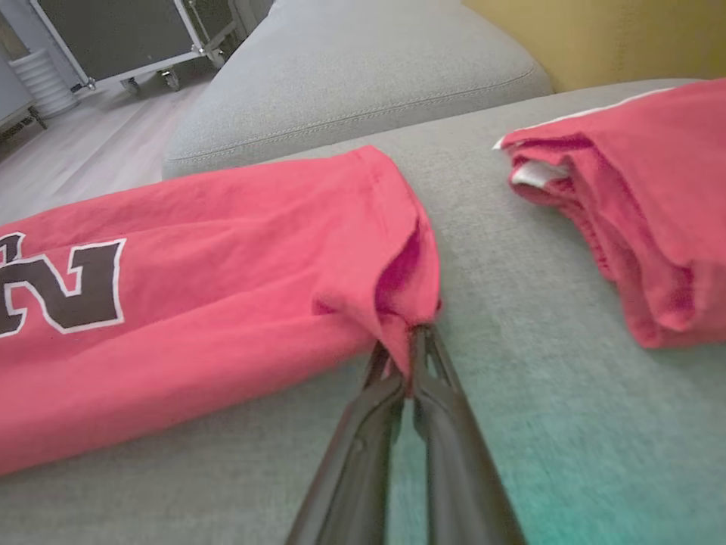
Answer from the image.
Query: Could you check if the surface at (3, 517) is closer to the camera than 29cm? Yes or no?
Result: Yes
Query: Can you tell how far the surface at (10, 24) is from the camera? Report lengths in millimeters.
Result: Roughly 2565mm from the viewpoint.
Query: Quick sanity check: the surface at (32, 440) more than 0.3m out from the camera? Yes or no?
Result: No
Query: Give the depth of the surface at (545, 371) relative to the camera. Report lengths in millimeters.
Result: The camera is 122mm from the surface at (545, 371).
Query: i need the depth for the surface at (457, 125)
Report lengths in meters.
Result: It's roughly 0.304m from the lens.
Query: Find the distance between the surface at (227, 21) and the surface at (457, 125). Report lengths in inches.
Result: Around 120.9in, point to point.
